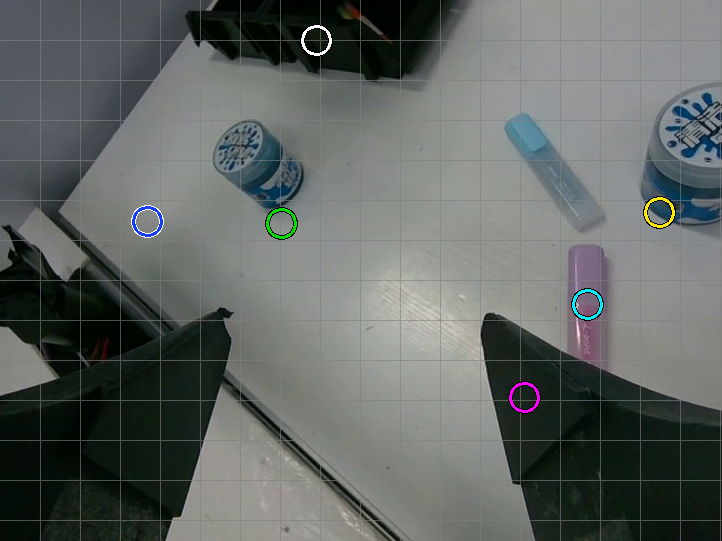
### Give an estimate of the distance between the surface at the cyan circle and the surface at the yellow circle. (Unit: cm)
8.8 centimeters

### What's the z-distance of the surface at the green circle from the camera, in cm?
46.6 centimeters

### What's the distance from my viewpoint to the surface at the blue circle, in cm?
56.3 centimeters

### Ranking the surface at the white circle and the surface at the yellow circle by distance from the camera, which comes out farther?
The surface at the white circle

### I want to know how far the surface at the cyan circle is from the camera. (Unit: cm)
30.2 centimeters

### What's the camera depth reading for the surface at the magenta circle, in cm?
10.8 centimeters

